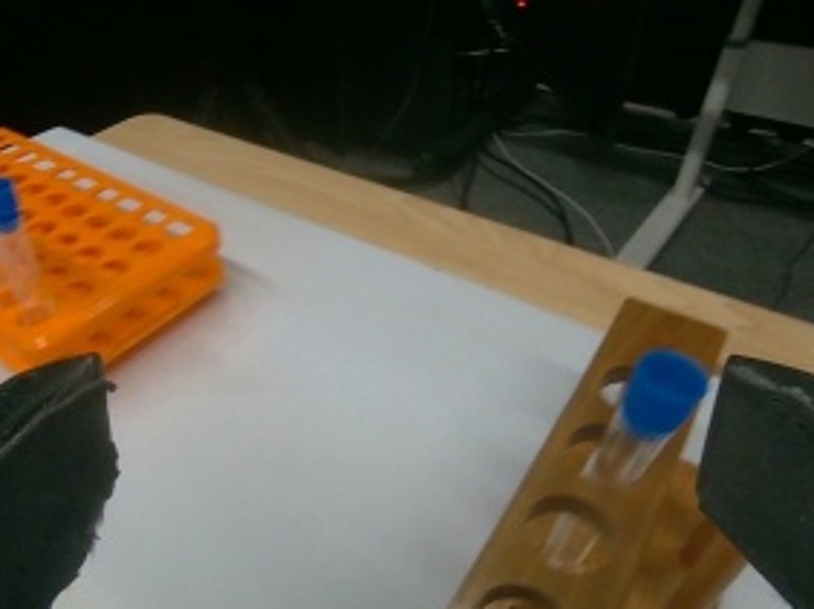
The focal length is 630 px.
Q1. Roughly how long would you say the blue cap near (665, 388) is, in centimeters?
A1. About 2.2 cm.

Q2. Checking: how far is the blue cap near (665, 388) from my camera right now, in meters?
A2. About 0.146 m.

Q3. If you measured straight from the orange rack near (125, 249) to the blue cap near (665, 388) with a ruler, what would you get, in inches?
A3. About 10.8 in.

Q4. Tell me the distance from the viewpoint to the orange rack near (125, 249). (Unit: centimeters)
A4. About 33.4 cm.

